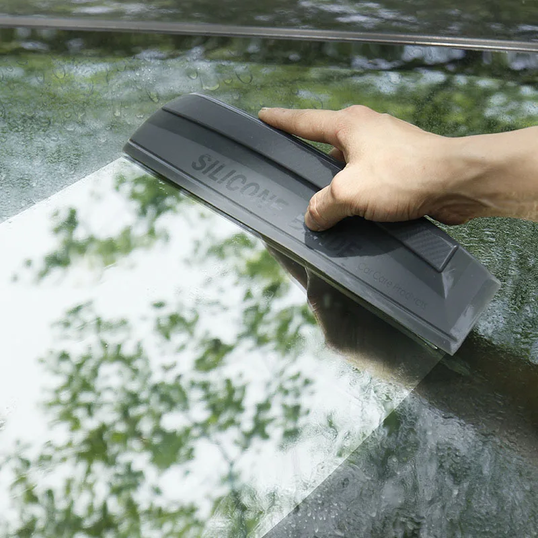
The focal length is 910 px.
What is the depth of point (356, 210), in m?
0.633
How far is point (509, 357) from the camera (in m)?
0.588
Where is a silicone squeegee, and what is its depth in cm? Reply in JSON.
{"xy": [280, 204], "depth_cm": 66.5}
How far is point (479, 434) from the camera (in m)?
0.548
